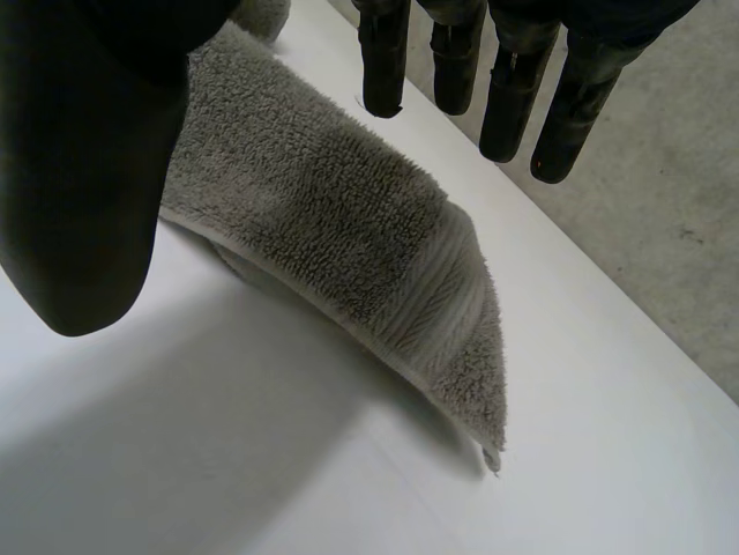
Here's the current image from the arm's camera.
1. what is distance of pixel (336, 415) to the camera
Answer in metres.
Approximately 0.201 m.
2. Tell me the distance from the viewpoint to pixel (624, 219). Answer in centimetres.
Approximately 60.9 cm.
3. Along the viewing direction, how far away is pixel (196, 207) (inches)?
Approximately 8.6 in.
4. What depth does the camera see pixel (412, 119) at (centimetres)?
Approximately 58.9 cm.
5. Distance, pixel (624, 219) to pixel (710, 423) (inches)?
Approximately 10.5 in.
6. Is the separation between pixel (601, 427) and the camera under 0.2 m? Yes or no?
No.
